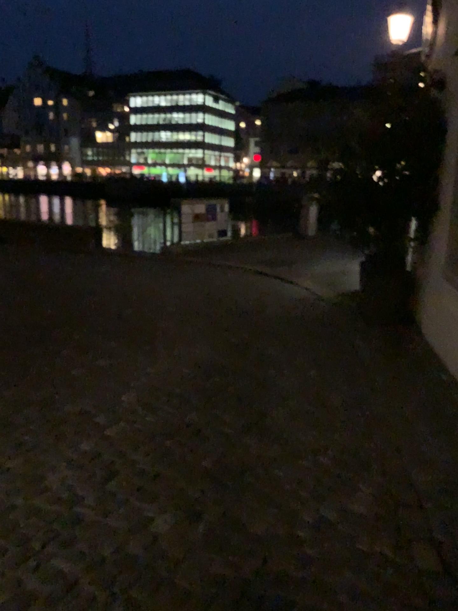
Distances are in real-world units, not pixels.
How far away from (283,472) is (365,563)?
63 centimetres

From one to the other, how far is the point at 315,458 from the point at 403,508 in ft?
1.66

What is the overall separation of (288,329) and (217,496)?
9.13 ft

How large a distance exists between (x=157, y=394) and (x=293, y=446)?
3.37 feet

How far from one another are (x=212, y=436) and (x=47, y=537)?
104 centimetres

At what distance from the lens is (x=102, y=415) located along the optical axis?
117 inches

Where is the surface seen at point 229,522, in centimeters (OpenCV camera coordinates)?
(0, 90, 206)

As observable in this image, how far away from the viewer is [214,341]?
175 inches

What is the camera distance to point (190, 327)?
4.86m

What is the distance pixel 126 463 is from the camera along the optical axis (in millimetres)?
2467

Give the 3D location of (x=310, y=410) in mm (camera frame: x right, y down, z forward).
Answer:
(506, 689, 3145)

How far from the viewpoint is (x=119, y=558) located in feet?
6.06

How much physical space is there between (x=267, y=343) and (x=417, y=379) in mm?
1302

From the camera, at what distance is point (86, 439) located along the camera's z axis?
2686 mm

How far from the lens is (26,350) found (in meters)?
4.06

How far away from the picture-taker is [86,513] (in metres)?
2.08

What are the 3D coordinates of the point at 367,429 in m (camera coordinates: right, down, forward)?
(0.79, 0.75, 2.91)

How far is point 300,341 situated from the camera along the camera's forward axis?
4520 mm
